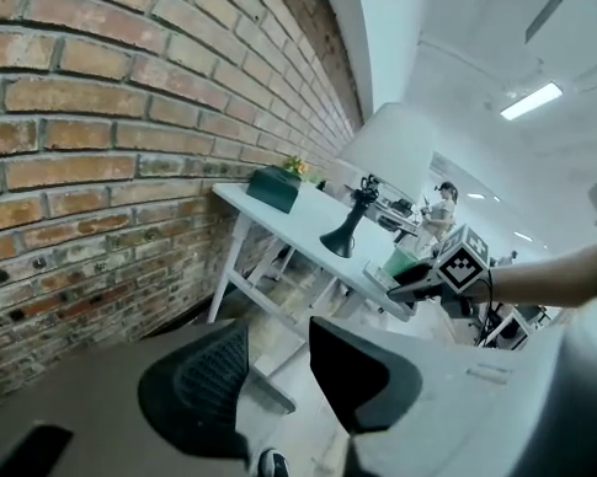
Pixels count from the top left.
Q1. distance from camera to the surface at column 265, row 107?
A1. About 49.0 cm.

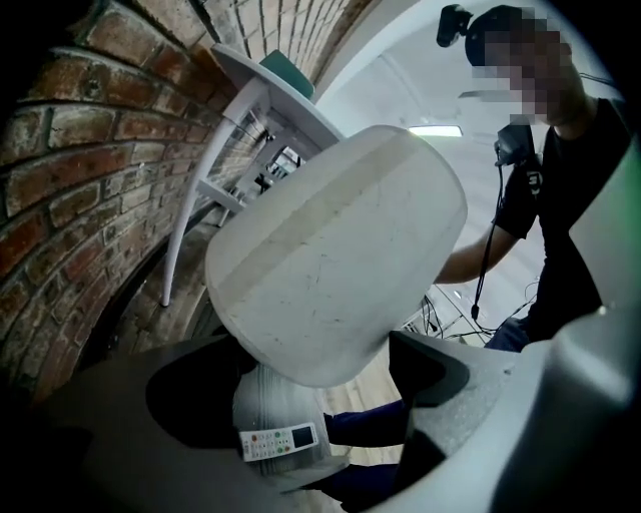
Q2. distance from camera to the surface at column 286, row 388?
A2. About 24.5 cm.

